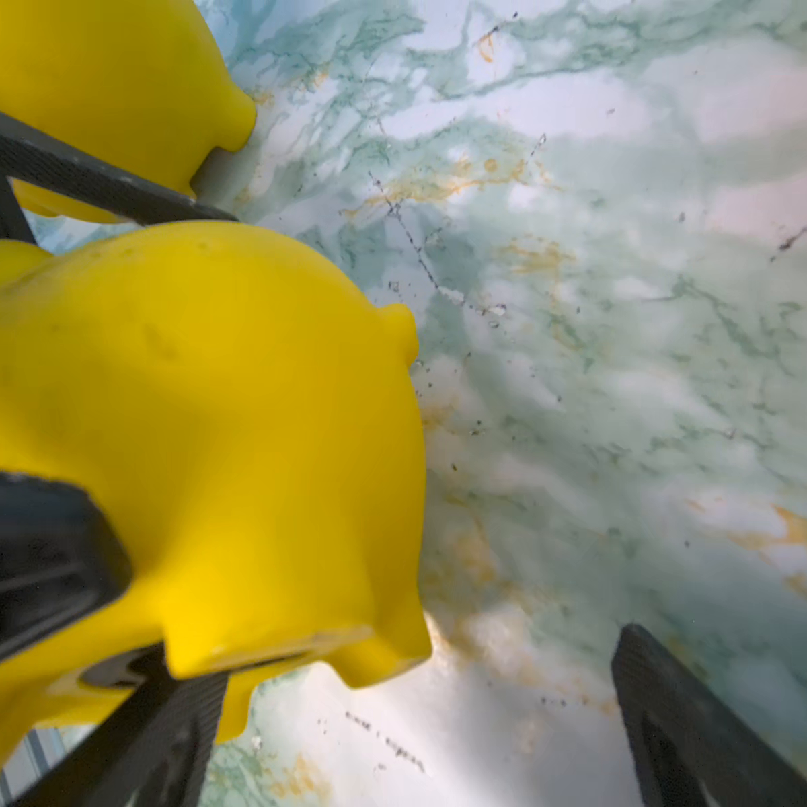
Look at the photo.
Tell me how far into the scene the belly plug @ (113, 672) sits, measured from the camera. 0.074m
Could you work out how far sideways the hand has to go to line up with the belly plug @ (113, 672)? 0.049m to the left
